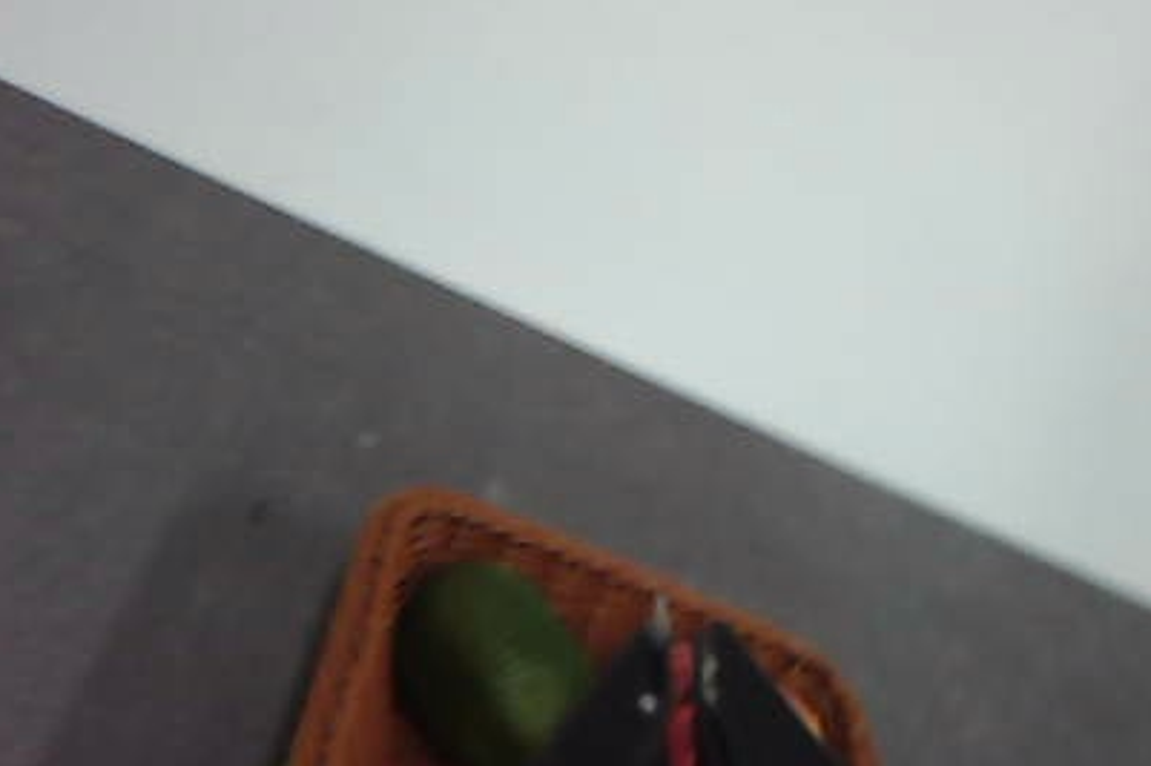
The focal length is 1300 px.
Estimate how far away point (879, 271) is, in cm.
78.4
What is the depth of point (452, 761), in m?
0.42
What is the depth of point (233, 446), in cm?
54.2
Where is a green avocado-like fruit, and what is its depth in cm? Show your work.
Location: (495, 669)
Edge pixels: (417, 722), (546, 603)
Apparent size = √((546 - 417)² + (722 - 603)²) = 176 px
Physical size ≈ 5.6 cm
Distance = focal length · physical size / apparent size = 1300 · 5.6 / 176 = 41.4 cm
